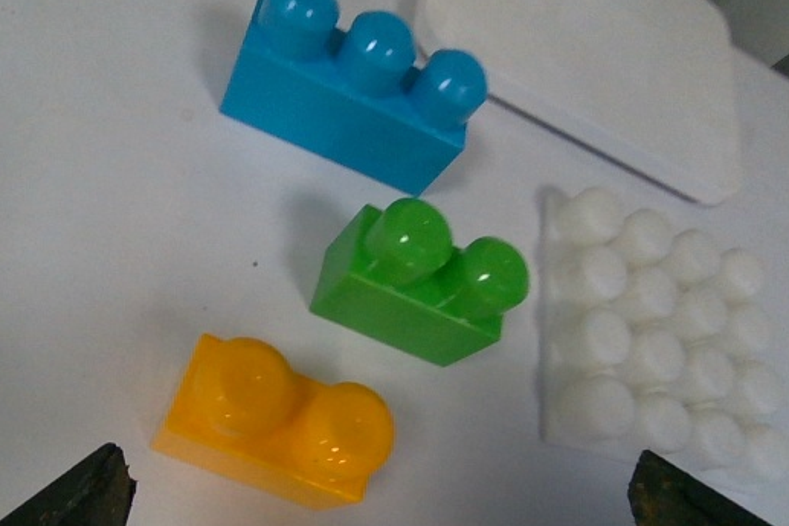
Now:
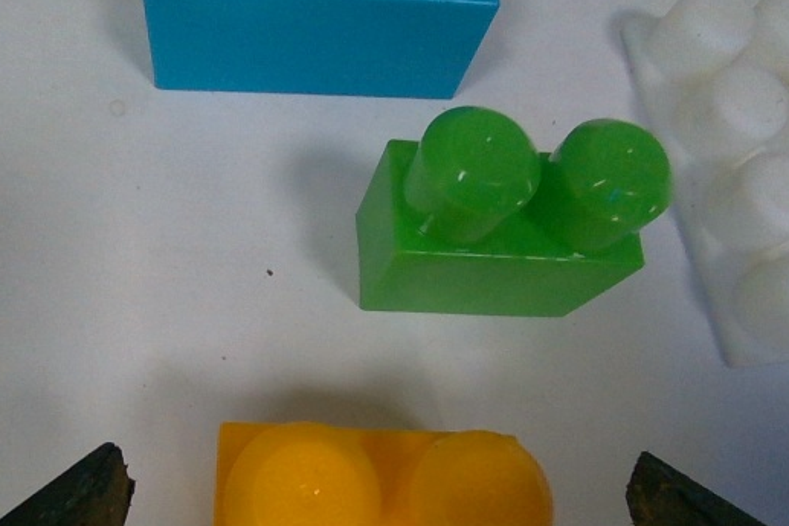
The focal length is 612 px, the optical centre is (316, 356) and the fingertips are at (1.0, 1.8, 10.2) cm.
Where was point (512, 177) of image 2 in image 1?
[433, 250]
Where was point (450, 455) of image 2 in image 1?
[342, 391]
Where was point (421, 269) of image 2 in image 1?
[359, 292]
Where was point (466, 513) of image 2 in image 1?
[341, 423]
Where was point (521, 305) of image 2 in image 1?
[415, 345]
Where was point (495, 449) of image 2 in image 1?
[368, 398]
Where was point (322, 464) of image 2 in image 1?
[267, 365]
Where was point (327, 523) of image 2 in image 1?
[257, 399]
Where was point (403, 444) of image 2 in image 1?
[314, 386]
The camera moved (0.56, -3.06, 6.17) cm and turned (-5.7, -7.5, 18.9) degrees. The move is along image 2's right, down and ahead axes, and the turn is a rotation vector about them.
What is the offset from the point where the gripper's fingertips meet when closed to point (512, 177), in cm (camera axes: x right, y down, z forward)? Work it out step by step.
In image 1: (433, 250)
Lens distortion: small
With the camera's turn undone = (433, 250) rotated by (5.7, 7.5, -18.9) degrees = (467, 135)
Disparity in x = 467 − 512 = -45 px
Pixels from centre = 467 − 316 = 151 px
Depth = (focal length × move right − pixels from centre × move ahead) / disparity = (612 × 0.56 − 151 × 6.17) / (-45) = (342.72 − 931.67) / (-45) = -588.95 / (-45) = 13.1 cm
Right of the camera = (x − centre x) × depth / focal length = (512 − 316) × 13.1 / 612 = 4.2 cm
Down from the camera = (y − centre y) × depth / focal length = (177 − 356) × 13.1 / 612 = -3.8 cm
Offset = (right, down, depth) − fingertips = (4.2, -3.8, 13.1) − (1.0, 1.8, 10.2) = (3.2, -5.6, 2.9) cm
Between the fingers? no
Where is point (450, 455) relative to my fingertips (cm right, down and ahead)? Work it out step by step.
In image 1: (342, 391)
Lens distortion: small
With the camera's turn undone = (342, 391) rotated by (5.7, 7.5, -18.9) degrees = (422, 307)
Disparity in y = 307 − 455 = -148 px
Pixels from centre = 307 − 356 = -49 px
Depth = (focal length × move down − pixels from centre × move ahead) / disparity = (612 × (-3.06) − (-49) × 6.17) / (-148) = (-1872.72 − (-302.33)) / (-148) = -1570.39 / (-148) = 10.6 cm
Right of the camera = (x − centre x) × depth / focal length = (450 − 316) × 10.6 / 612 = 2.3 cm
Down from the camera = (y − centre y) × depth / focal length = (455 − 356) × 10.6 / 612 = 1.7 cm
Offset = (right, down, depth) − fingertips = (2.3, 1.7, 10.6) − (1.0, 1.8, 10.2) = (1.3, -0.1, 0.4) cm
Between the fingers? yes
